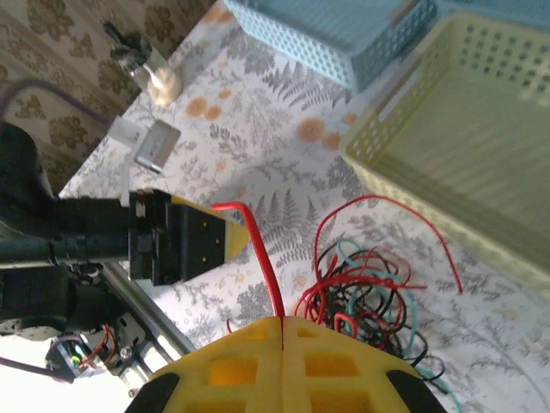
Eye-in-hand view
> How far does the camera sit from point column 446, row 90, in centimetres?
41.7 centimetres
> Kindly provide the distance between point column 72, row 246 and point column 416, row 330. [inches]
12.8 inches
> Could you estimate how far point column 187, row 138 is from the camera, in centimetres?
54.8 centimetres
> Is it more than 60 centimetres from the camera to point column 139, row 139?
No
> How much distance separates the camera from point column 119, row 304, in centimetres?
46.8 centimetres
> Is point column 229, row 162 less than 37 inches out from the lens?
Yes
